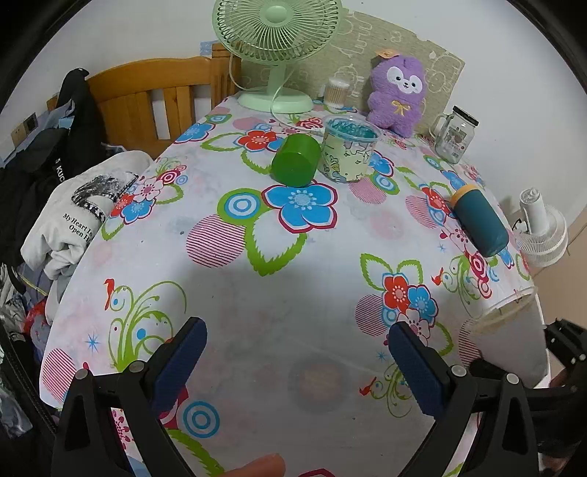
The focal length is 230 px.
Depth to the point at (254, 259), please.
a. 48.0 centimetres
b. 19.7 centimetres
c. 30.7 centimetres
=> b
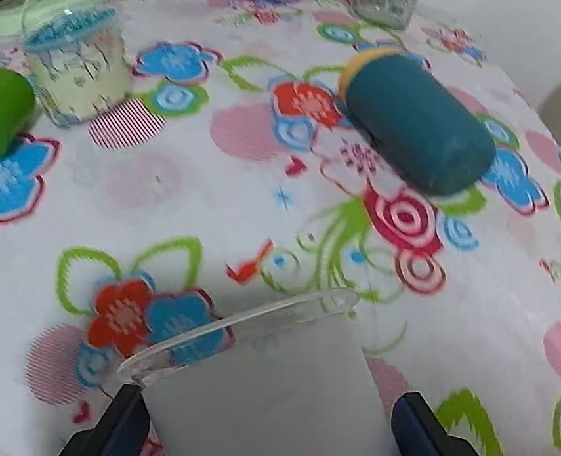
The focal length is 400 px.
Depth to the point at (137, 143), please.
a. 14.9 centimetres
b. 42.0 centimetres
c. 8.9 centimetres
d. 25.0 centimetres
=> d
